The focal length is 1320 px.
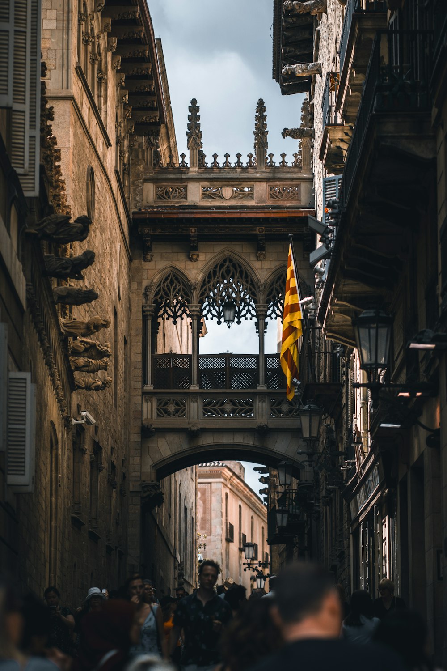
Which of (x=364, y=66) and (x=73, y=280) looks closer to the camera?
(x=364, y=66)

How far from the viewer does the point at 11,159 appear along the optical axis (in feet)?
44.8

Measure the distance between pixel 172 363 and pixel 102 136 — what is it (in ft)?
24.6

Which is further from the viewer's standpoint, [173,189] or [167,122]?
[167,122]

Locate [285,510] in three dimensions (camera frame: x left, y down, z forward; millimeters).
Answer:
(-1468, 4121, 31141)

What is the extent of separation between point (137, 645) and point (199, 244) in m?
25.5

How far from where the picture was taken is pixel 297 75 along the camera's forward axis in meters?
33.9

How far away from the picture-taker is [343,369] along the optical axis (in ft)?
85.5

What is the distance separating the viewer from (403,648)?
548 centimetres

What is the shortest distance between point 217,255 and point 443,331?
22974 millimetres

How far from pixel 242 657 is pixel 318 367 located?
25.0 meters

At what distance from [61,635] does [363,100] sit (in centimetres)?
655

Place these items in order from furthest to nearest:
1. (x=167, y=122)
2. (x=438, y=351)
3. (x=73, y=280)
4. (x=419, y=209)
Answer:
(x=167, y=122)
(x=73, y=280)
(x=419, y=209)
(x=438, y=351)

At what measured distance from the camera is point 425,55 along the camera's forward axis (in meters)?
13.1

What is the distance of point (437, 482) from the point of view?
1338cm

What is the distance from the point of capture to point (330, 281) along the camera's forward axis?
1828 cm

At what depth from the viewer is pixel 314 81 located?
34.8 meters

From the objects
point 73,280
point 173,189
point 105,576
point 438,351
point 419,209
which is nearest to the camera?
point 438,351

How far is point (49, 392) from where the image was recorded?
61.6 feet

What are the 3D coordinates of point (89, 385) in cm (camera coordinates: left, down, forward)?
(227, 85, 2242)

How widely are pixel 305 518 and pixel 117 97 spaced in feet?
43.7

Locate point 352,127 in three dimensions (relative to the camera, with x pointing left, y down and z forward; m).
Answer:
(-2.13, -3.43, 21.88)

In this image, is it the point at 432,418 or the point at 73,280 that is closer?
the point at 432,418
